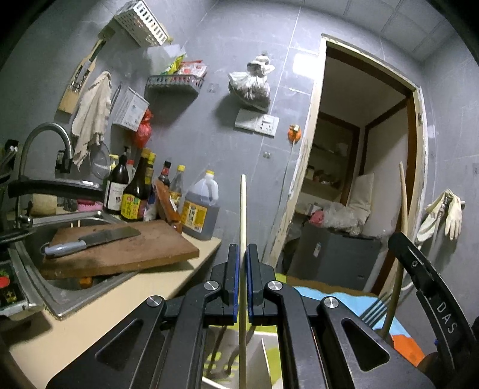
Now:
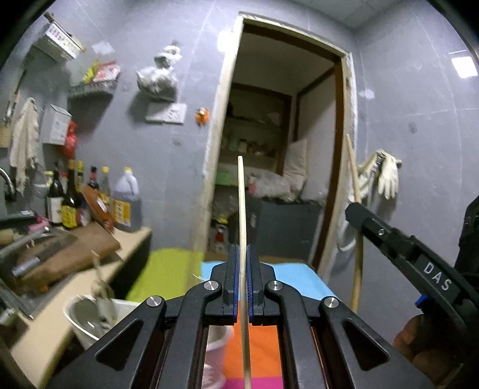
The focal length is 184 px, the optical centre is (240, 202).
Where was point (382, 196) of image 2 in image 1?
[446, 237]
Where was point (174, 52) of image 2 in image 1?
[266, 63]
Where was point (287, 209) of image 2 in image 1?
[350, 243]
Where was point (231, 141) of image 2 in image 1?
hidden
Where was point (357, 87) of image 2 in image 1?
[427, 124]
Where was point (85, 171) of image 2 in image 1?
[155, 165]
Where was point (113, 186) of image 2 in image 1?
[188, 186]
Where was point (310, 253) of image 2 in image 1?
[364, 289]
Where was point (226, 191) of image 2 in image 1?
hidden
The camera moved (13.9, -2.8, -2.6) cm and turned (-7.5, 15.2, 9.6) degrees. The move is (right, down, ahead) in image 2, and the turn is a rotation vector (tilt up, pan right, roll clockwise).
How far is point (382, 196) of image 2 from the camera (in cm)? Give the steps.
Same point in image 1: (446, 237)
Lens distortion: too large to triangulate
Depth by eye ~ 72.2 cm
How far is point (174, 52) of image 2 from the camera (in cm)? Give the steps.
Same point in image 1: (266, 63)
Lens distortion: too large to triangulate
Depth by eye ~ 56.8 cm
